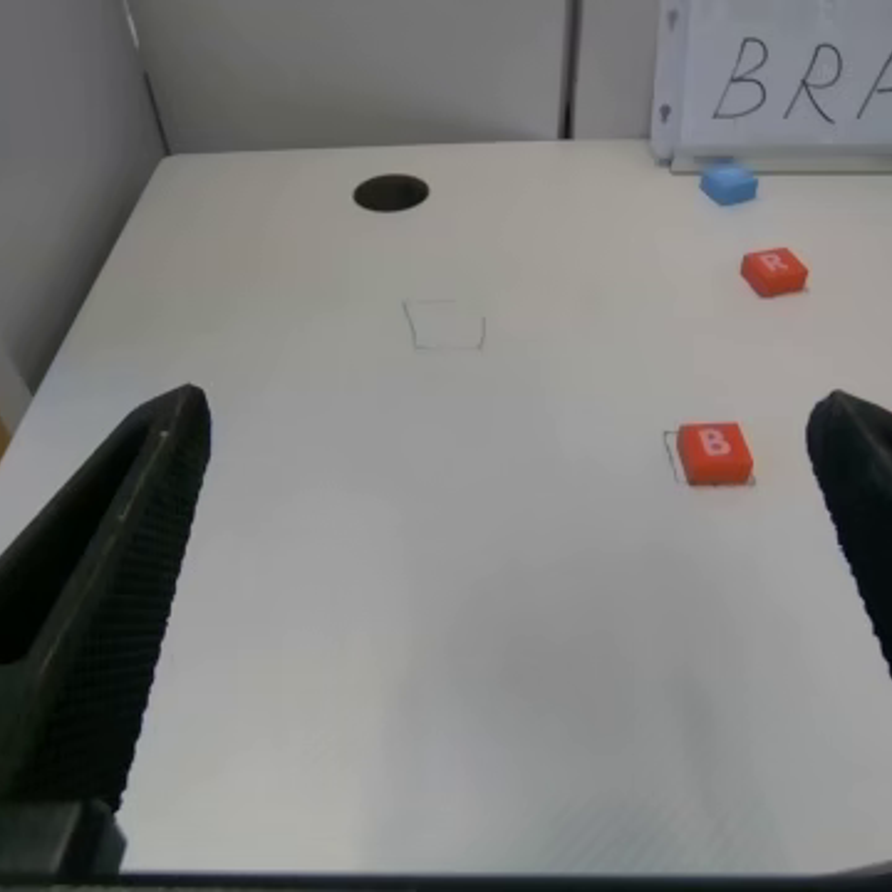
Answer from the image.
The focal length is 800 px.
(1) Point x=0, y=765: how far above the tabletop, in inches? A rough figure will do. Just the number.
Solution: 9
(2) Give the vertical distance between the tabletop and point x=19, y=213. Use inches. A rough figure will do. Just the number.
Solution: 2
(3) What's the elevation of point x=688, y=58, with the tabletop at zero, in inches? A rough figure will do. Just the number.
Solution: 3
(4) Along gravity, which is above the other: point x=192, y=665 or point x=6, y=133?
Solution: point x=6, y=133
